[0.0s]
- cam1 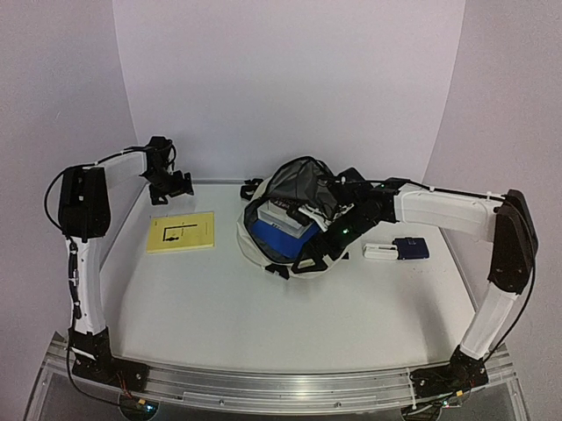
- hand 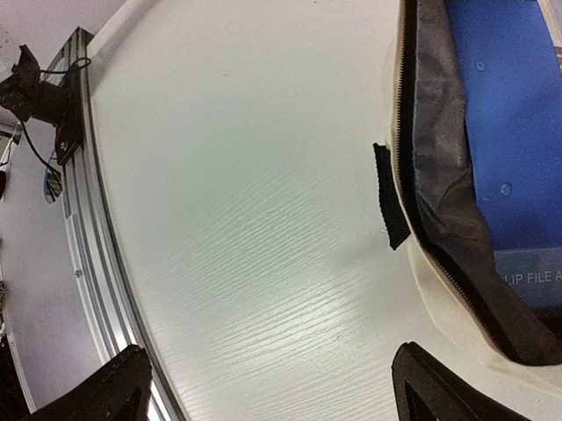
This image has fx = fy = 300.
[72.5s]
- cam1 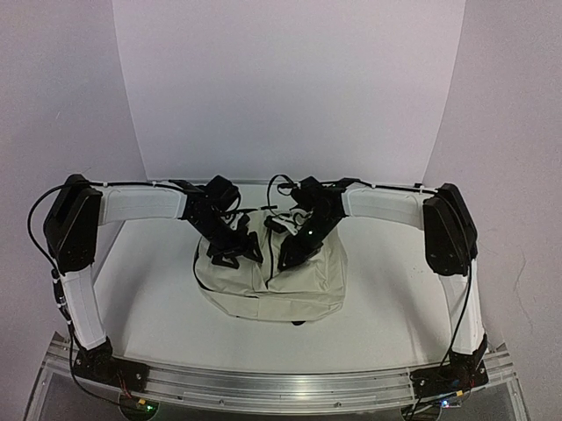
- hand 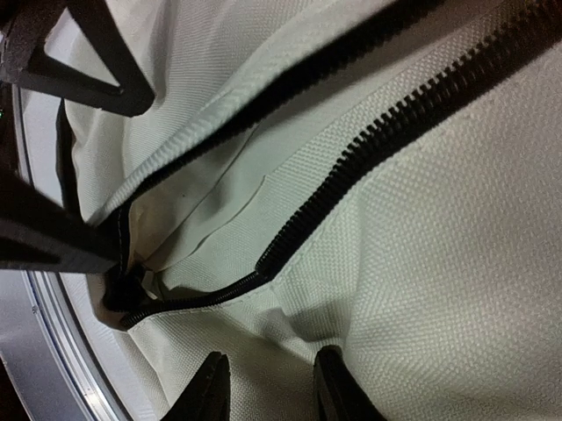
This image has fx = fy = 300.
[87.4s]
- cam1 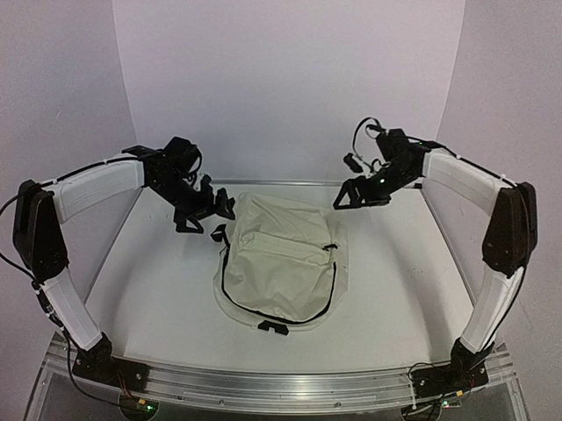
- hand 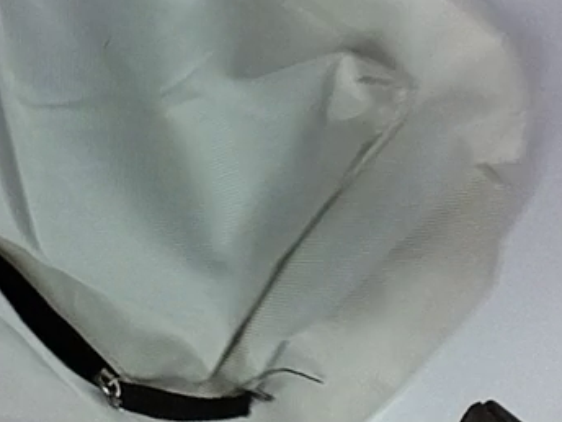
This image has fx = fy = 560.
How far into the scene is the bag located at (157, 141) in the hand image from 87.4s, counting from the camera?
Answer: 173 mm.
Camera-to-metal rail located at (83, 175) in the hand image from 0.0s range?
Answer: 357 mm.
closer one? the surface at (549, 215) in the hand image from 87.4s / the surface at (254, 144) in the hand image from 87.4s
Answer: The surface at (254, 144) in the hand image from 87.4s.
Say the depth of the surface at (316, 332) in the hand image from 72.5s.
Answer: 104 mm.
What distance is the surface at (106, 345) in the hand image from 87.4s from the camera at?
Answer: 193 mm.
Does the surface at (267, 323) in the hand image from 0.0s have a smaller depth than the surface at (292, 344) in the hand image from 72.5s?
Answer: No.
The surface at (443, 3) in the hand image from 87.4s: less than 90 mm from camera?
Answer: No.
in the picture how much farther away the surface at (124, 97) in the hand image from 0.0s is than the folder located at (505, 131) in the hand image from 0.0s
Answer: 208 mm.
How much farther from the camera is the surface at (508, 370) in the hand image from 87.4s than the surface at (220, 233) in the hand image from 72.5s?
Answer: 123 mm.
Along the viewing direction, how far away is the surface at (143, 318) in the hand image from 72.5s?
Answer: 121 mm.
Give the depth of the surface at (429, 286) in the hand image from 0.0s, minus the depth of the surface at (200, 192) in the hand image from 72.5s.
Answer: 53 mm.
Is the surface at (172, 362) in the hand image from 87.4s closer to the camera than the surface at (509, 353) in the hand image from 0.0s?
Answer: No.
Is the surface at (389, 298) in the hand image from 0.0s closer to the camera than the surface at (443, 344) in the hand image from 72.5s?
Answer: No.
